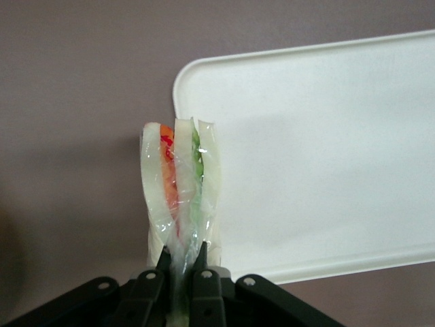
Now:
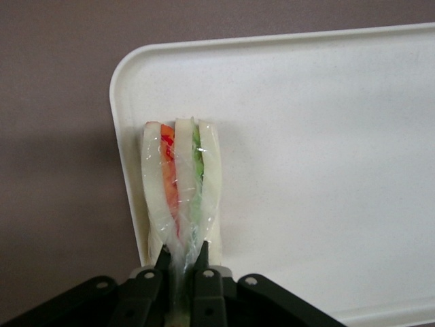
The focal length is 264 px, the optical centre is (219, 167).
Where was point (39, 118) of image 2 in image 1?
[123, 111]
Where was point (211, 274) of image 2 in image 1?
on the gripper
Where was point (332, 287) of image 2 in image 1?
[333, 236]
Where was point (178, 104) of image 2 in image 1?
[218, 99]
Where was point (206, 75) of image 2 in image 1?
[238, 77]
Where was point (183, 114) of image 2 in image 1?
[222, 105]
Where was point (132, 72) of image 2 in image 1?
[187, 77]
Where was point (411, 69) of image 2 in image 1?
[389, 68]
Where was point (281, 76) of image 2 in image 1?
[291, 76]
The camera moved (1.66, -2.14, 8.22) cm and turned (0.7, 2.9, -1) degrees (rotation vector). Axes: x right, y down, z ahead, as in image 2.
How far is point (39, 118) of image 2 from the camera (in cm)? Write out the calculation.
Same point in image 1: (123, 111)
Lens distortion: small
Corrected for the turn = (123, 111) rotated by (-0.7, -2.9, 1) degrees = (109, 111)
Disparity in x = 109 - 39 = 70 px
Pixels from centre = 109 - 219 = -110 px
Depth = (focal length * move right - pixels from centre * move ahead) / disparity = (264 * 1.66 - (-110) * 8.22) / 70 = (438.24 - (-904.2)) / 70 = 1342.44 / 70 = 19.2 cm
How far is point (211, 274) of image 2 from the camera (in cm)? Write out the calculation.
Same point in image 1: it moves with the camera, so can't triangulate
Depth: about 11.6 cm
